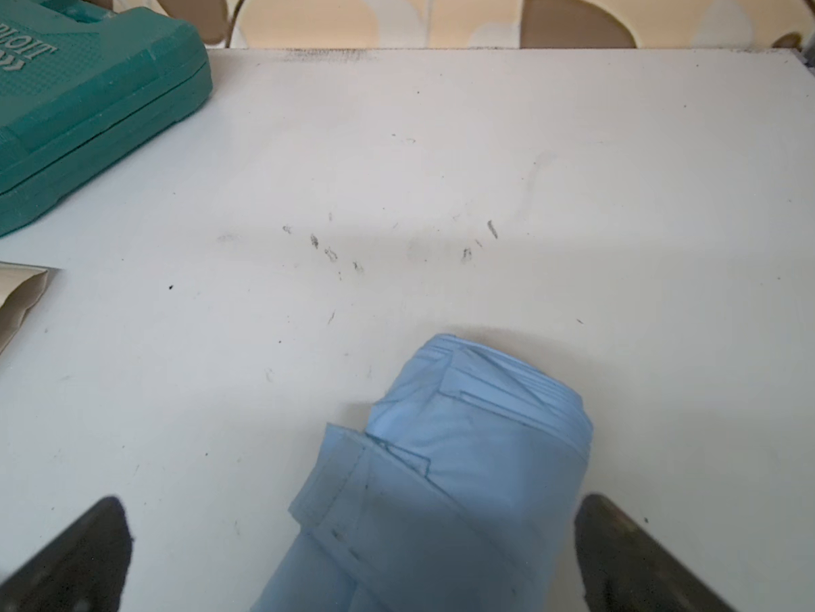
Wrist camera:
To grasp the blue umbrella near column 446, row 502, the jaws have to slide right.
The blue umbrella near column 446, row 502 lies at roughly 128 mm from the camera.
